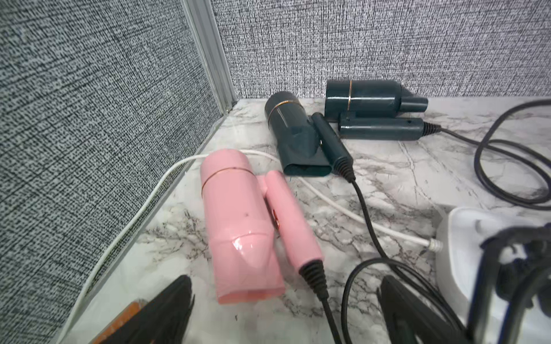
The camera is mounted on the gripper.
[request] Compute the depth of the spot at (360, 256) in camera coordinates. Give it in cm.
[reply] 19.5 centimeters
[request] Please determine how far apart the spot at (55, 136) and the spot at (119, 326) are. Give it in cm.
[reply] 23.0 centimeters
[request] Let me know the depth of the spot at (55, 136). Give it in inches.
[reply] 9.2 inches
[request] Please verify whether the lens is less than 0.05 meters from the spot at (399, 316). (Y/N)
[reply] N
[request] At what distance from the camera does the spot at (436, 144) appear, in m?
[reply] 0.291 meters
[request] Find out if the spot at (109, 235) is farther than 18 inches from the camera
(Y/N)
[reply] N
